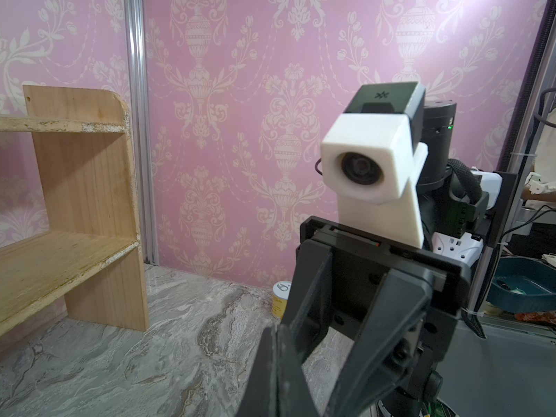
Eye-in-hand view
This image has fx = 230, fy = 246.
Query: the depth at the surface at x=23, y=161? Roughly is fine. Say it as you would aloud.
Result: Four hundred seventy-nine millimetres.
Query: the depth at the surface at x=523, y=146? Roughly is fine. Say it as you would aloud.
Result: Five hundred thirteen millimetres.
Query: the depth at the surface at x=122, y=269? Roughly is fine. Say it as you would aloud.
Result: Five hundred four millimetres.
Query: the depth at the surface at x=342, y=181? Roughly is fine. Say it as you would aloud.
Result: One hundred twenty millimetres.
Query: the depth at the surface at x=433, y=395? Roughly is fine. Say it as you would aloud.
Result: Three hundred thirty-seven millimetres.
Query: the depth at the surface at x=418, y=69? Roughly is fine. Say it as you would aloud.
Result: Five hundred fifty-three millimetres.
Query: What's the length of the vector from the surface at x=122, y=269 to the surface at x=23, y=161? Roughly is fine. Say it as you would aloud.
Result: Two hundred eighty-eight millimetres.
